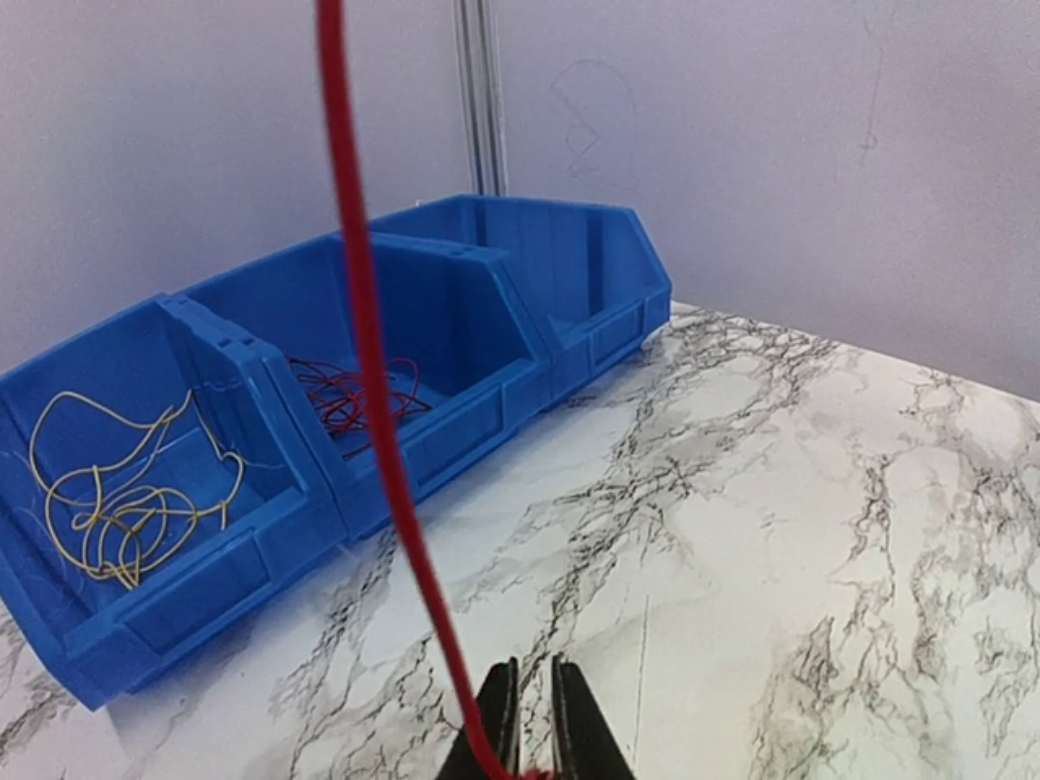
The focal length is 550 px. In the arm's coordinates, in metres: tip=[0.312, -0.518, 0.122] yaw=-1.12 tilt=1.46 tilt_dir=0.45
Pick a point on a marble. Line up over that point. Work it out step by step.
Marble: at (771, 528)
Spot straight below the gripper: below the picture
Offset right in the picture ≈ 0.118 m
Offset up in the picture ≈ 0.138 m
Picture right, in the arm's axes = (cos(yaw), sin(yaw)) = (cos(-1.12), sin(-1.12)) = (0.436, -0.900)
Picture up, in the arm's axes = (-sin(yaw), cos(yaw)) = (0.900, 0.436)
Move = offset right × picture right + offset up × picture up = 0.118 × (0.436, -0.900) + 0.138 × (0.900, 0.436) = (0.176, -0.046) m
Target = tip + move = (0.312, -0.518) + (0.176, -0.046) = (0.488, -0.564) m
Distance to move = √(0.176² + (-0.046)²) = 0.182 m
Lined up before moving (within 0.02 m)? 0.182 ≥ 0.02, so no
